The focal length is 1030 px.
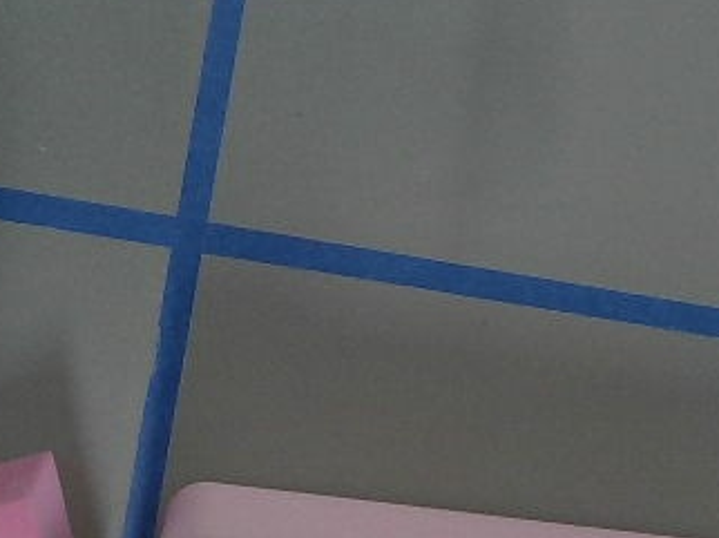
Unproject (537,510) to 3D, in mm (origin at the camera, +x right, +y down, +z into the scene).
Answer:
(60, 82, 353)

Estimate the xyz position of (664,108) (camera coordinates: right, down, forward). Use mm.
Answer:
(102, -54, 355)

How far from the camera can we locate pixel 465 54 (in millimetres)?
340

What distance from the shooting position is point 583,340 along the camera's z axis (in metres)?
0.354

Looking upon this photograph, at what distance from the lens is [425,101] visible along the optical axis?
1.111 feet

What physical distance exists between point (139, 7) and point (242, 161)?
57 mm

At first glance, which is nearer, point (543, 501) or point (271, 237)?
point (271, 237)

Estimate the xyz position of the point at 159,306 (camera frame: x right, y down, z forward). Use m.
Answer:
(-0.064, 0.012, 0.325)

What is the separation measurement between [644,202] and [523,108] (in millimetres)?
53

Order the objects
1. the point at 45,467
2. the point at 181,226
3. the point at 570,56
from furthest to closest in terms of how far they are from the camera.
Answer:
the point at 570,56 → the point at 181,226 → the point at 45,467

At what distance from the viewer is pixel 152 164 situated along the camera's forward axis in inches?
12.68

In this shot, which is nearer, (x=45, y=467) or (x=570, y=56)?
(x=45, y=467)

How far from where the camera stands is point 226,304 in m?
0.329

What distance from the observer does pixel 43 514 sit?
279mm

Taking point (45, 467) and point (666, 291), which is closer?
point (45, 467)

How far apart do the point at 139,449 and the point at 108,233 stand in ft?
0.230

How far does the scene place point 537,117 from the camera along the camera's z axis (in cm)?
34.6

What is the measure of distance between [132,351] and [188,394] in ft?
0.074

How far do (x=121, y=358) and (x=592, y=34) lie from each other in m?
0.187

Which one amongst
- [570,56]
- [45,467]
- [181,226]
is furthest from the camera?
[570,56]

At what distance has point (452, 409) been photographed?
0.346 m

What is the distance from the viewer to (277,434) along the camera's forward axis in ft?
1.096

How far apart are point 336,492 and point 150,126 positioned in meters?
0.133
